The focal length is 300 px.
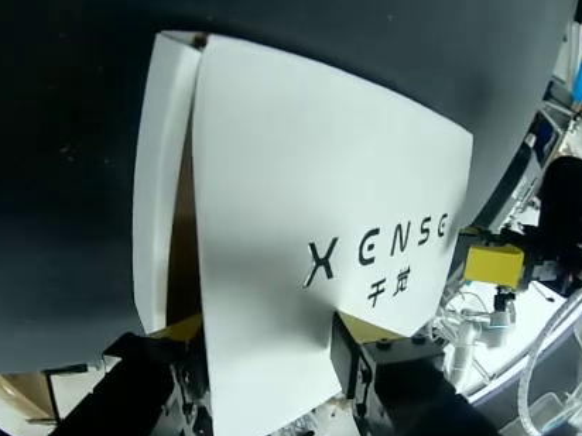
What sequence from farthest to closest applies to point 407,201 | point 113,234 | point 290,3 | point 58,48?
point 407,201
point 113,234
point 290,3
point 58,48

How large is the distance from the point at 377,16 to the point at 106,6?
0.12 m

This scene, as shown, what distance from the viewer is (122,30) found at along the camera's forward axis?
6.9cm

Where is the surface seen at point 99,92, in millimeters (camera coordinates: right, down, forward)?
(-63, -42, 78)

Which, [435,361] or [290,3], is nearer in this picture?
[435,361]

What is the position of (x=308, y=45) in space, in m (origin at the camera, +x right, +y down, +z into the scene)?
(0.008, -0.074, 0.112)

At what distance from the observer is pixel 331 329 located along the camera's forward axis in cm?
12.1

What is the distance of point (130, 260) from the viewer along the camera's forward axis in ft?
0.43

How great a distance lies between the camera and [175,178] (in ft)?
0.26

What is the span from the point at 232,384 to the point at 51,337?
13.1 centimetres

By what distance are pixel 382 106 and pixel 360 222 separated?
0.151 feet

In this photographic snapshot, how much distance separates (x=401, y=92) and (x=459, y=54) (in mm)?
75

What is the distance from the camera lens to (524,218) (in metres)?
3.17

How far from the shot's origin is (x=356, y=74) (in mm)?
137

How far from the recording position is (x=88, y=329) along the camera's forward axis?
0.14m

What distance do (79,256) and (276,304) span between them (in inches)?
3.69

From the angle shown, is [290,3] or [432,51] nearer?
[290,3]

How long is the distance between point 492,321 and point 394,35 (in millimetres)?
1452

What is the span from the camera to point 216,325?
0.08 meters

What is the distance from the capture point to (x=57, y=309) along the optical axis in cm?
11.9

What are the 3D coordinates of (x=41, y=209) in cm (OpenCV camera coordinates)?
(-9.8, -0.3, 8.7)

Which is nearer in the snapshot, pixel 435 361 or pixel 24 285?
pixel 435 361

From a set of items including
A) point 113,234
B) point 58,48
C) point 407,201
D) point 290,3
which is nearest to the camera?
point 58,48
